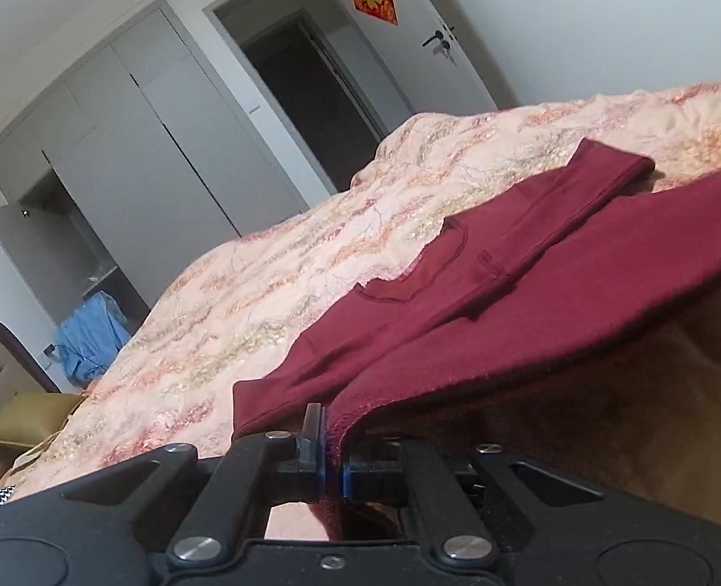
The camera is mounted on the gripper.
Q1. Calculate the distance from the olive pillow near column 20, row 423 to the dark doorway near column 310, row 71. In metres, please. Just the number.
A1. 4.215

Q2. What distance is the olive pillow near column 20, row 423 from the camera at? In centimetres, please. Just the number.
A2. 141.6

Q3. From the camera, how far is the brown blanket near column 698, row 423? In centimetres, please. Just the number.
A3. 20.0

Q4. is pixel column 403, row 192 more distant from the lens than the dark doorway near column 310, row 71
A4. No.

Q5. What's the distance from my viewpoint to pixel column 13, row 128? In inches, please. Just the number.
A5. 101.9

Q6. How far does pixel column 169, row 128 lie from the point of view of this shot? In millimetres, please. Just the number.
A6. 2835

